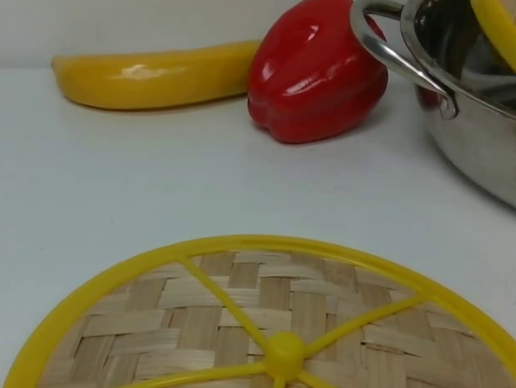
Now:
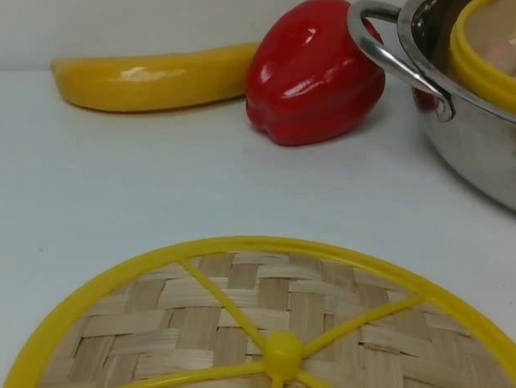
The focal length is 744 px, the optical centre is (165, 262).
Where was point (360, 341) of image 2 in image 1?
[362, 341]
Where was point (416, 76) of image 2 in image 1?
[419, 73]
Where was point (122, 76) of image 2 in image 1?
[123, 73]
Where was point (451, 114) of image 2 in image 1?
[454, 112]
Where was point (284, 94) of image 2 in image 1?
[286, 92]
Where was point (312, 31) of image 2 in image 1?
[314, 28]
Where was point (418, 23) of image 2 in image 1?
[421, 20]
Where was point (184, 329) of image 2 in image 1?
[185, 329]
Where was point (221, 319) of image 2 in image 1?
[222, 319]
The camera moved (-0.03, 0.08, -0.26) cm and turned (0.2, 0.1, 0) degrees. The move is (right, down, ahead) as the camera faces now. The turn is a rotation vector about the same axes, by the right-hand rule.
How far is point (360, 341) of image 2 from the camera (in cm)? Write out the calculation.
Match in image 1: (362, 341)
Lens distortion: small
Corrected for the turn = (362, 341) rotated by (-0.2, -0.1, 0) degrees = (361, 344)
Parallax in y = 344 - 341 = 3 px, too small to triangulate
Depth ~ 30.8 cm
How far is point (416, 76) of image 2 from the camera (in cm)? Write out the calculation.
Match in image 1: (419, 73)
Lens distortion: small
Corrected for the turn = (419, 73) rotated by (-0.2, -0.1, 0) degrees = (417, 76)
Parallax in x = 417 - 416 = 1 px, too small to triangulate
Depth ~ 40.1 cm
